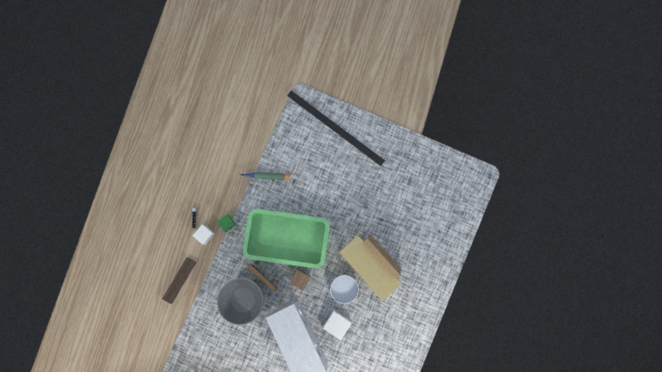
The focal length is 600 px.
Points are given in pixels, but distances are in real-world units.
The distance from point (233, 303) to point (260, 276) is 7.8 cm.
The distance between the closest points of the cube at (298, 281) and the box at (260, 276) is 2.5 cm.
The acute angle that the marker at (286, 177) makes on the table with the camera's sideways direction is 3 degrees.
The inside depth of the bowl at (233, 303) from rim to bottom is 3.7 cm.
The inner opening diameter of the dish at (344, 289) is 5.1 cm.
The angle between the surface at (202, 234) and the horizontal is 1 degree.
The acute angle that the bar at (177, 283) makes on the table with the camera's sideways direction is 61 degrees.
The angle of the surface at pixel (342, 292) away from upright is 90 degrees.
